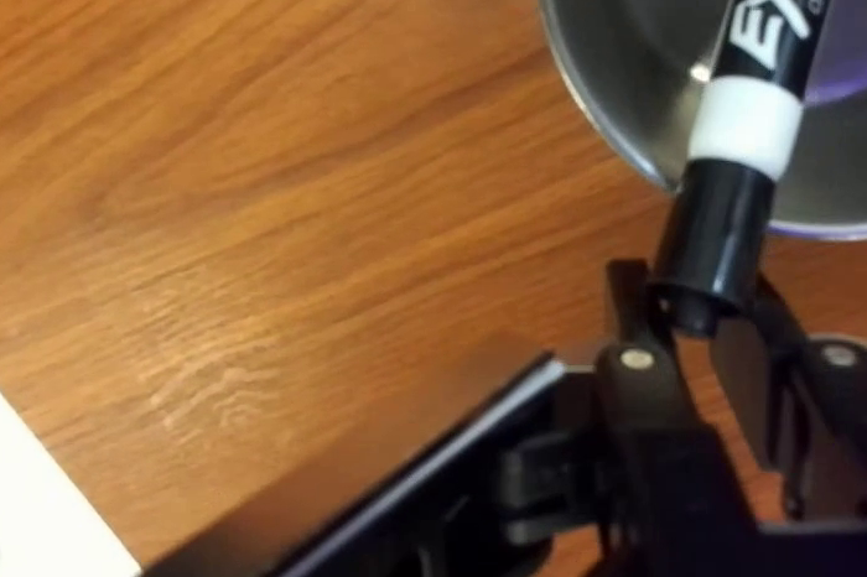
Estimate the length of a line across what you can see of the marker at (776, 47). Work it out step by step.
Physical size ≈ 1.6 cm
Opposite edges: (722, 33), (814, 58)
Size in pixels = sqrt((814 - 722)^2 + (58 - 33)^2) = 95 px
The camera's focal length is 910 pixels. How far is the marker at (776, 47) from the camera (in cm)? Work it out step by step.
Distance from the camera = focal length * physical size / size in pixels = 910 * 1.6 / 95 = 15.3 cm
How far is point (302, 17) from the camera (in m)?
0.239
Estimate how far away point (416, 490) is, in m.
0.098
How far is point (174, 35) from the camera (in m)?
0.248
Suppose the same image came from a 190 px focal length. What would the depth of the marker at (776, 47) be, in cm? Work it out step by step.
Distance from the camera = focal length * physical size / size in pixels = 190 * 1.6 / 95 = 3.2 cm
